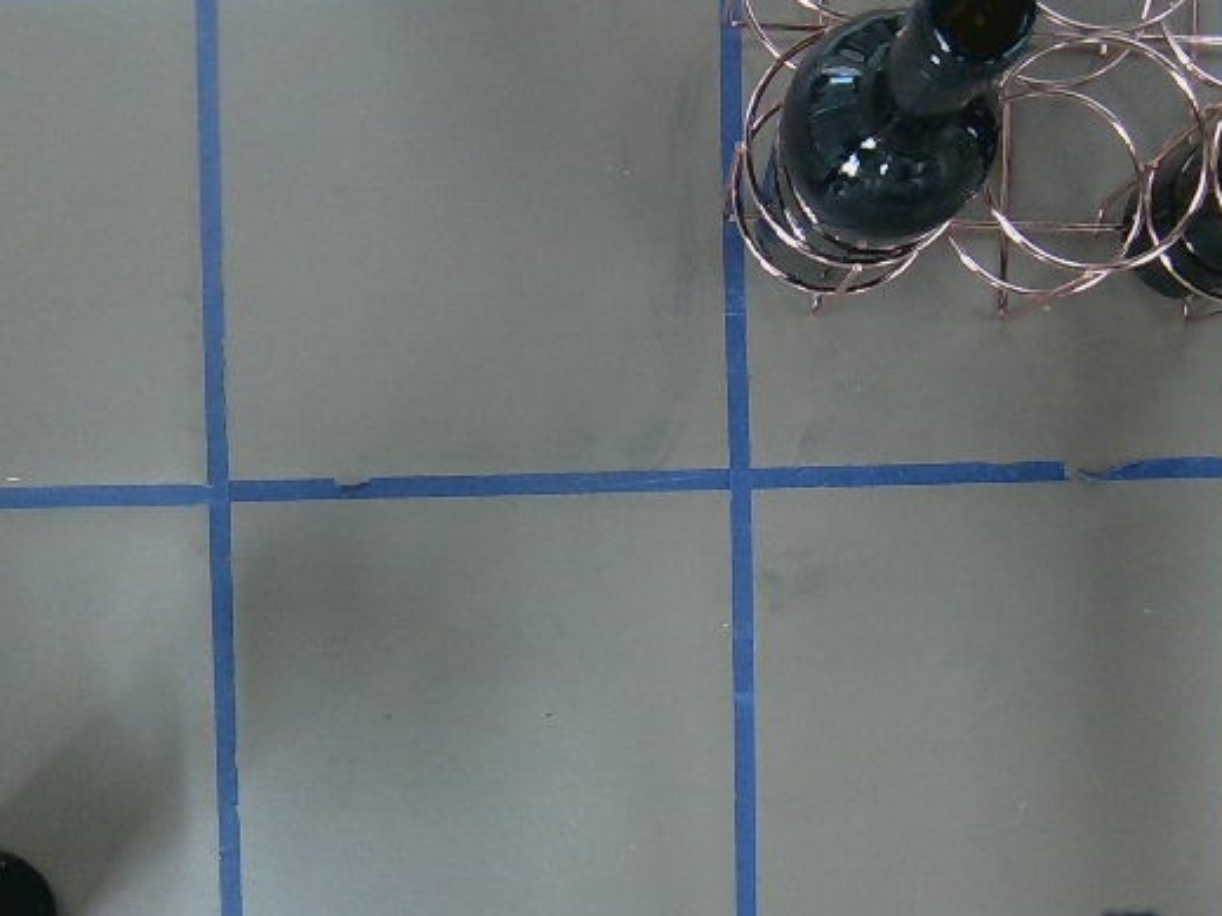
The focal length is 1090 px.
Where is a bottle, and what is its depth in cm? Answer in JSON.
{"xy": [886, 142], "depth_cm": 32.7}
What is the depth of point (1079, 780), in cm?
52.1
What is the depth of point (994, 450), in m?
0.514
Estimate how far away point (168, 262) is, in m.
0.505
